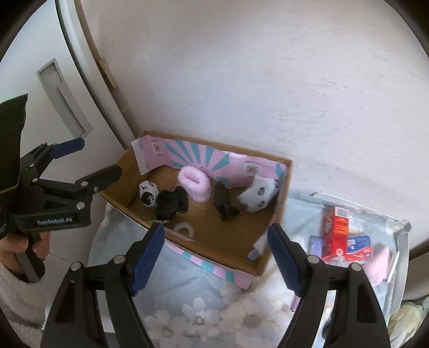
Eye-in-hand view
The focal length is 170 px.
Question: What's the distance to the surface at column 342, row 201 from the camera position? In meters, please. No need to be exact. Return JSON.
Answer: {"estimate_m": 0.24}

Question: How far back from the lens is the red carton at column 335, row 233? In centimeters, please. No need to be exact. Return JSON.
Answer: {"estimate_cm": 20}

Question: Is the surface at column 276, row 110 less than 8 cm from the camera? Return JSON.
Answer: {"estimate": false}

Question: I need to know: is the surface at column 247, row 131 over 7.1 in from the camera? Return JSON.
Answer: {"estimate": true}

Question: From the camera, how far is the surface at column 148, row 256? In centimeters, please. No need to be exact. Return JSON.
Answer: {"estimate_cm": 8}

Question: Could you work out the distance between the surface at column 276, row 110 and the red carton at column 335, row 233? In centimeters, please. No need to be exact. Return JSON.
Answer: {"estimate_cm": 21}

